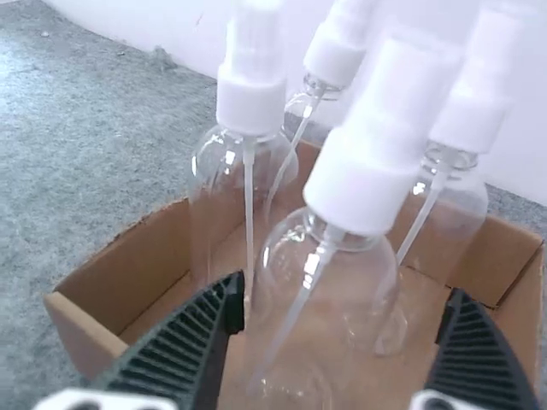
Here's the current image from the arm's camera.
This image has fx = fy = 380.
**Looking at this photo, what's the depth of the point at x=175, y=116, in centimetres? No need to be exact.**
36 cm, roughly.

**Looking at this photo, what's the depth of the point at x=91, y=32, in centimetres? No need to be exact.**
48 cm, roughly.

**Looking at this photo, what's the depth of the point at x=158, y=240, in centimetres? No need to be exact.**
20 cm, roughly.

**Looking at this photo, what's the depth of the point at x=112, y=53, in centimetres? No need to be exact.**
44 cm, roughly.

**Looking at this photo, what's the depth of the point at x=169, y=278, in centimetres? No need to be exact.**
22 cm, roughly.

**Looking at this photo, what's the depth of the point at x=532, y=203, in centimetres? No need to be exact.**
34 cm, roughly.

